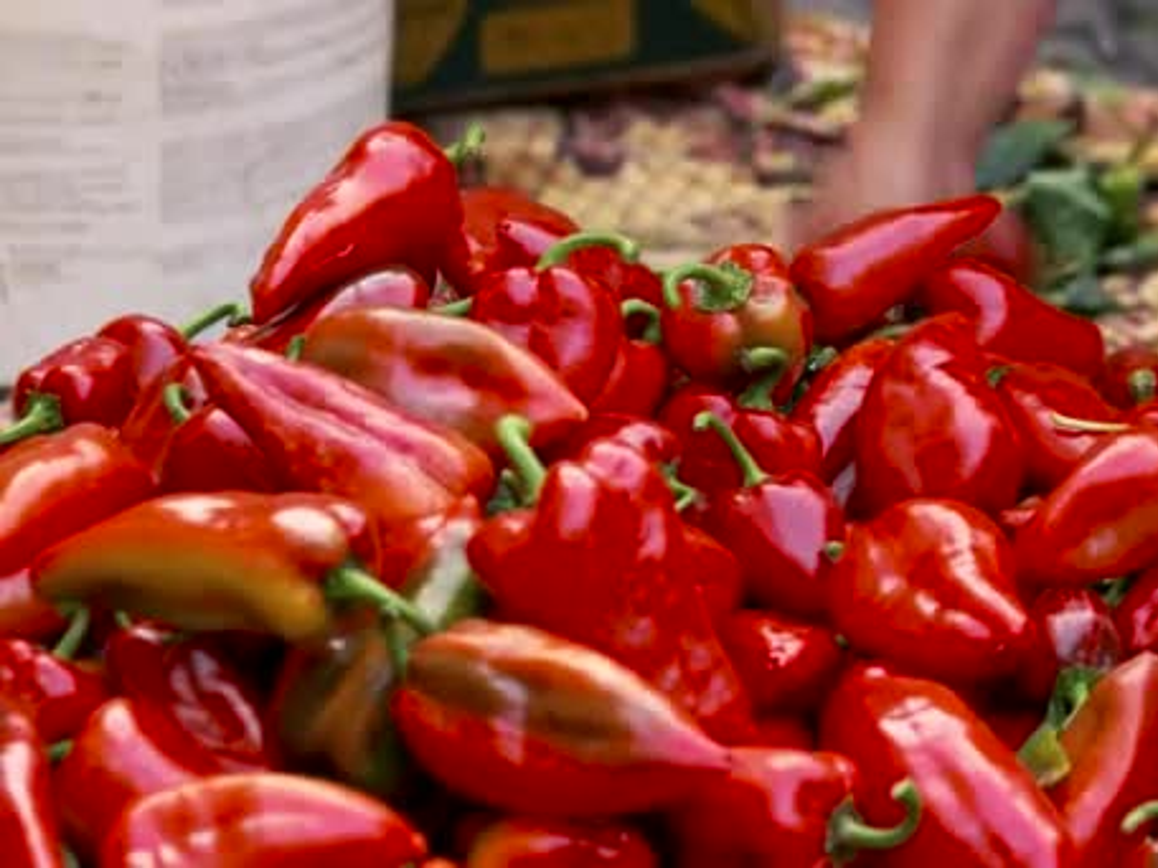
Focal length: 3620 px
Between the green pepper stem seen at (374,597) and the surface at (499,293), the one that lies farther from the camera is the surface at (499,293).
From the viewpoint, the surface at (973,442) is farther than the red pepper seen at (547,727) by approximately 0.211 metres.
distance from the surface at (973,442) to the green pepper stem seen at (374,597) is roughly 0.282 metres
